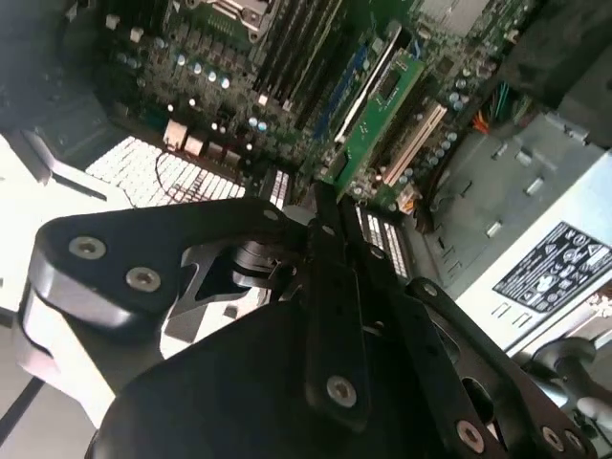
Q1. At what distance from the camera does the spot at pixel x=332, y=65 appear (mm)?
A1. 324mm

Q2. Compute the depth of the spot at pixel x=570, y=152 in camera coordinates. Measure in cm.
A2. 23.0cm

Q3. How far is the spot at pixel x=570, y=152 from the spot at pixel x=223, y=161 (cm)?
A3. 27.6cm

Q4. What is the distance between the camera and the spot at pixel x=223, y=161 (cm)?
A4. 36.2cm

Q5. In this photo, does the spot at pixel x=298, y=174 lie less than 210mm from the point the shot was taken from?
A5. No

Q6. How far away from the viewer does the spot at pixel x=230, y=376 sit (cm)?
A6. 6.7cm

